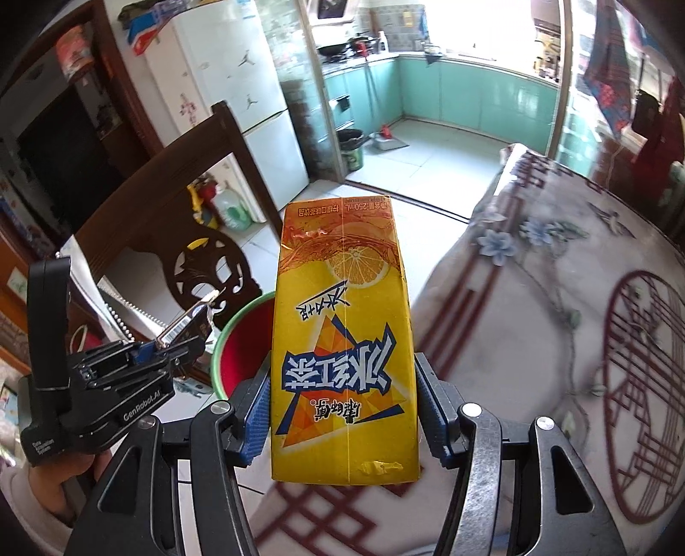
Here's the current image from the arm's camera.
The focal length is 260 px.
In distance from the camera, the white fridge at (x=240, y=94) compared with the bin at (x=240, y=338) is farther.
the on-screen vertical direction for getting the floral cloth at (x=535, y=300) to the white fridge at (x=240, y=94) is up
Pushing the floral cloth at (x=535, y=300) to the white fridge at (x=240, y=94) moves it, in depth from the camera, farther
the yellow iced-tea carton at (x=343, y=342) is the destination; in depth from the camera, the bin at (x=240, y=338) goes closer
